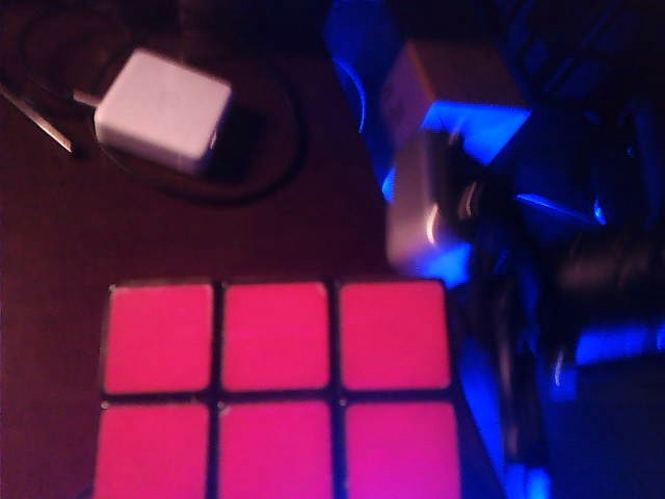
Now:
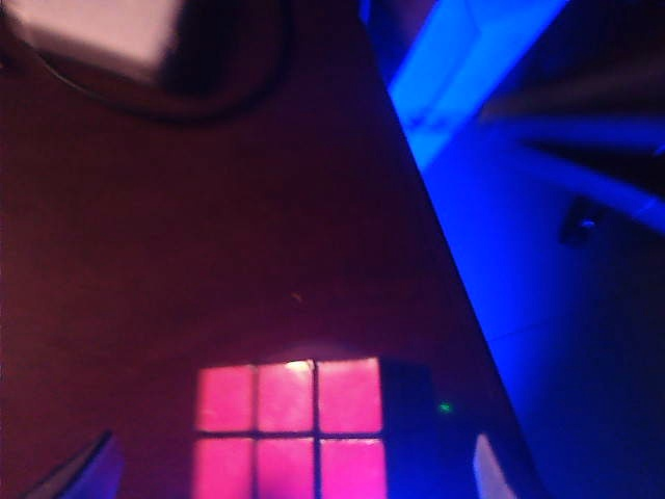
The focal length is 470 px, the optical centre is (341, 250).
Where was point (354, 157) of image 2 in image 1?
[351, 234]
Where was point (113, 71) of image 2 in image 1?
[161, 161]
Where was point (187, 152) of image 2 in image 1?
[215, 226]
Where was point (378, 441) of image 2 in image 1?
moved
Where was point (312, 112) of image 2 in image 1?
[316, 198]
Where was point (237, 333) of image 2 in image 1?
hidden
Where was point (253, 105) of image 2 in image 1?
[269, 191]
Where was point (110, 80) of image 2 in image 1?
[157, 168]
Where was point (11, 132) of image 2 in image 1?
[75, 205]
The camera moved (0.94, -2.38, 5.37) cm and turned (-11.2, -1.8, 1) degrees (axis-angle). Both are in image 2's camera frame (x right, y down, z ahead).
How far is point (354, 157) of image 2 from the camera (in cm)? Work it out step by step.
In image 1: (351, 234)
Lens distortion: small
With the camera's turn undone = (351, 234) rotated by (11.2, 1.8, -1) degrees = (365, 140)
Shift in y = 140 − 157 = -17 px
Pixels from centre = 140 − 250 = -110 px
Depth = (focal length × move down − pixels from centre × move ahead) / shift = (470 × (-2.38) − (-110) × 5.37) / (-17) = (-1118.6 − (-590.7)) / (-17) = -527.9 / (-17) = 31.1 cm
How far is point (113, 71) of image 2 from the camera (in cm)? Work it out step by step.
In image 1: (161, 161)
Lens distortion: small
With the camera's turn undone = (161, 161) rotated by (11.2, 1.8, -1) degrees = (166, 66)
Shift in x = 166 − 113 = 53 px
Pixels from centre = 166 − 341 = -175 px
Depth = (focal length × move right − pixels from centre × move ahead) / shift = (470 × 0.94 − (-175) × 5.37) / 53 = (441.8 − (-939.75)) / 53 = 1381.55 / 53 = 26.1 cm
